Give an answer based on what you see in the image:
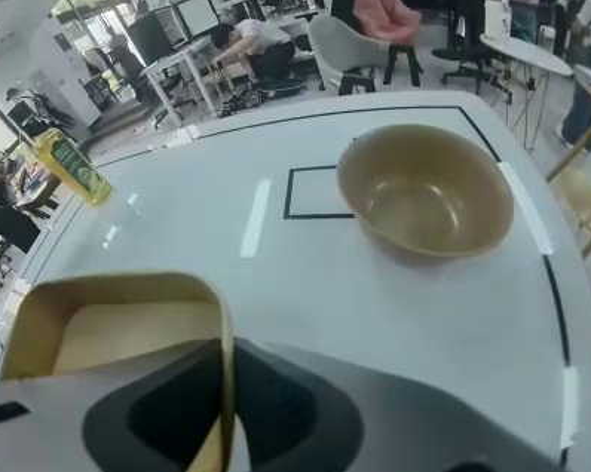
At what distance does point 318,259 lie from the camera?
7.21 inches

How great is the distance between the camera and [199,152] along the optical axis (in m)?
0.300

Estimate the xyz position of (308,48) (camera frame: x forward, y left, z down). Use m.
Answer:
(1.829, -0.230, -1.777)

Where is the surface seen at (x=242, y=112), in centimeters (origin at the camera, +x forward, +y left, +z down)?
(208.1, 48.2, -127.8)

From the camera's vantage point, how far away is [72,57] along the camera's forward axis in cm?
243.8

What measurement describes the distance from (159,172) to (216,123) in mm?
131

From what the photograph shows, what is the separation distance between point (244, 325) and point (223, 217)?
112 millimetres

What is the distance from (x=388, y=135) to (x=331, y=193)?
0.233 feet

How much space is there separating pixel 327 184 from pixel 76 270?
1.114 ft

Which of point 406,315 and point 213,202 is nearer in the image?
point 406,315

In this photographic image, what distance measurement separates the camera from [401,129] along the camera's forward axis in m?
0.173

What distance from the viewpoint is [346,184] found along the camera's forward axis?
0.160 metres

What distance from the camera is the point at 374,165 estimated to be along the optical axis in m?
0.183

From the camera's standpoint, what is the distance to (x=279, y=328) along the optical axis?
15.8 centimetres

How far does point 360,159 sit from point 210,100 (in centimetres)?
243.1

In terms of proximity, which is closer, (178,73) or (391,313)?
(391,313)

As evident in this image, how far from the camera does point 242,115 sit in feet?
1.108

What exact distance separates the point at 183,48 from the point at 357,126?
2.548m

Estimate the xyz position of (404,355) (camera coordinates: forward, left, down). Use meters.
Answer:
(0.140, -0.074, 0.076)

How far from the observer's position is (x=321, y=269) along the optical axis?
0.585 feet

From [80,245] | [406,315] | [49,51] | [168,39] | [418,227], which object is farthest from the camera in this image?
[49,51]

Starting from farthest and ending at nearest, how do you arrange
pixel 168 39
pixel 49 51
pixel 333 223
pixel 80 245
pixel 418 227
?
pixel 49 51 > pixel 168 39 > pixel 80 245 > pixel 333 223 > pixel 418 227

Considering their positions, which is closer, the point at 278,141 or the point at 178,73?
the point at 278,141
